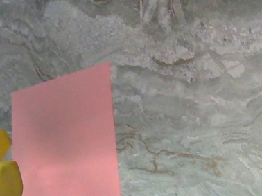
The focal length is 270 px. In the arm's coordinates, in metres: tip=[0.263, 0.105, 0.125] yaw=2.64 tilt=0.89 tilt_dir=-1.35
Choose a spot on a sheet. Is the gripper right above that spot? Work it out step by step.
Sheet: at (66, 154)
Spot straight below the gripper: (254, 145)
Gap right in the picture ≈ -0.202 m
Gap up in the picture ≈ -0.017 m
Picture right, in the arm's axes = (cos(yaw), sin(yaw)) = (cos(2.64), sin(2.64)) = (-0.877, 0.481)
Picture up, in the arm's axes = (-sin(yaw), cos(yaw)) = (-0.481, -0.877)
Move = gap right * picture right + gap up * picture up = -0.202 * (-0.877, 0.481) + (-0.017) * (-0.481, -0.877) = (0.185, -0.082) m
Goal = tip + move = (0.263, 0.105) + (0.185, -0.082) = (0.448, 0.023) m
Distance to move = sqrt(0.185^2 + (-0.082)^2) = 0.202 m
Lined up (within 0.02 m)? 0.202 >= 0.02, so no
